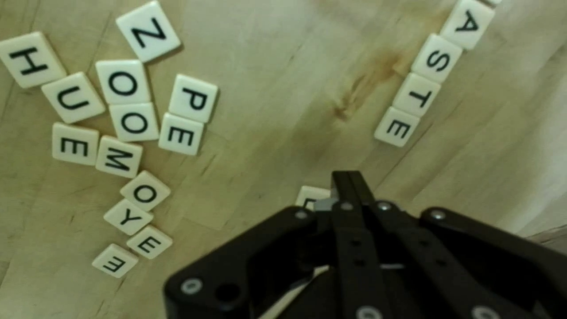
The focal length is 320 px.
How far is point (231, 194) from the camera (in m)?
0.184
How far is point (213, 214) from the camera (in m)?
0.190
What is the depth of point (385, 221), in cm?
11.7
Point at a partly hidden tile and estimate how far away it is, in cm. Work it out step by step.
Location: (144, 191)
Edges: (134, 178), (157, 204)
Span in pixels = sqrt((157 - 134)**2 + (204 - 178)**2) = 35 px
Real span ~ 1.9 cm
Distance = focal length * real span / span in pixels = 320 * 1.9 / 35 = 17.4 cm
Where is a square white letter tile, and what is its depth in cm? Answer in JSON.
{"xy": [440, 53], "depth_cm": 15.6}
